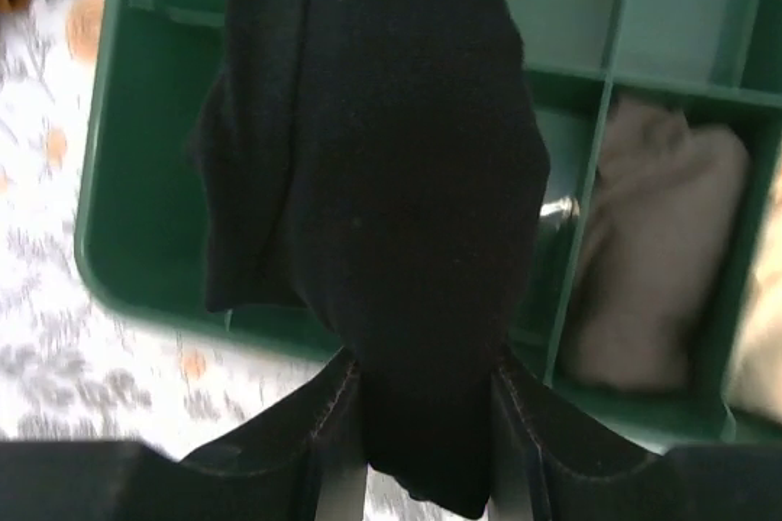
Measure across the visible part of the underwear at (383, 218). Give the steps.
Actual size: about 6.5 cm
Edge pixels: (204, 186), (531, 246)
Size in pixels = sqrt((531 - 204)^2 + (246 - 186)^2) = 332 px
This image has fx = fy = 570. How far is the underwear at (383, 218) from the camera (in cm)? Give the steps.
Distance from the camera = focal length * actual size / size in pixels = 570 * 6.5 / 332 = 11.2 cm
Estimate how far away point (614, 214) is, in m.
0.207
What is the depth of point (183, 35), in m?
0.231
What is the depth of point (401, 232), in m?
0.104
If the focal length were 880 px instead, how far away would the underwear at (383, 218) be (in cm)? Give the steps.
Distance from the camera = focal length * actual size / size in pixels = 880 * 6.5 / 332 = 17.2 cm
